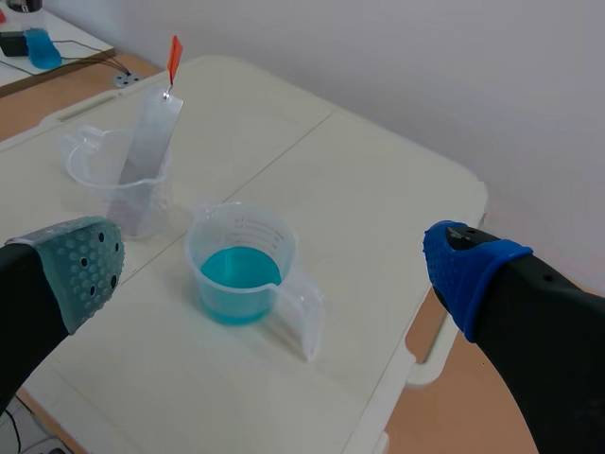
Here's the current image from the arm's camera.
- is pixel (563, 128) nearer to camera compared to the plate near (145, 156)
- No.
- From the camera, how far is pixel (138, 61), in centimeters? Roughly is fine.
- Around 103 cm.
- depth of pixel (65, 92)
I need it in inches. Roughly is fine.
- Around 35 in.
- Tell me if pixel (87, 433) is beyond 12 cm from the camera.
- Yes.
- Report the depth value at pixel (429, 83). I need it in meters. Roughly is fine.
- Around 0.66 m.
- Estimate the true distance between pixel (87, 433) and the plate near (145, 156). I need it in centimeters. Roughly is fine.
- Around 25 cm.
